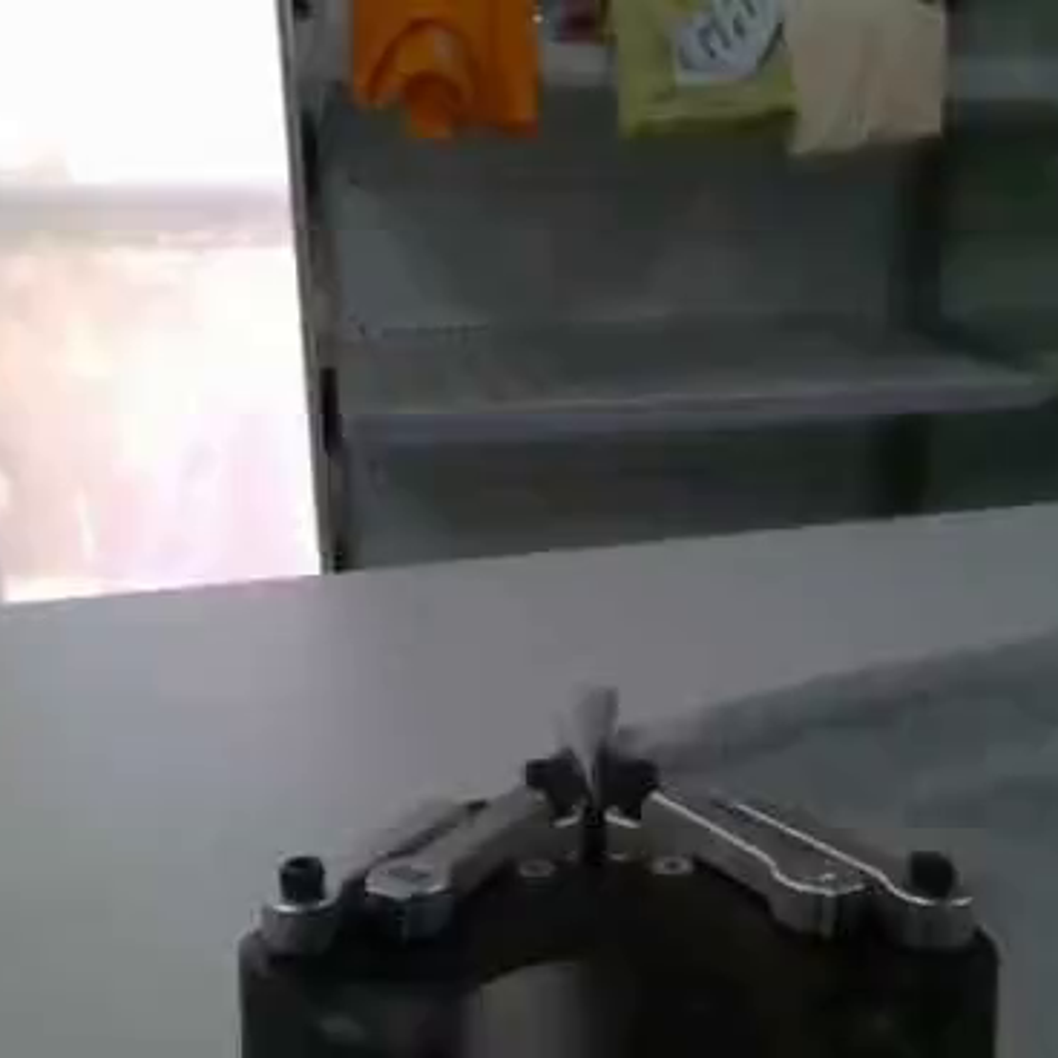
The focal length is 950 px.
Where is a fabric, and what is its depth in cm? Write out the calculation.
Position in the image: (447, 53)
Edges: (352, 69), (536, 69)
Apparent size = 536 - 352 = 184 px
Actual size ≈ 17.8 cm
Depth = focal length × actual size / apparent size = 950 × 17.8 / 184 = 91.9 cm
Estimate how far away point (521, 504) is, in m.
1.480
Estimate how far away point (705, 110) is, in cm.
97.2
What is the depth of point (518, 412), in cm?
105.0
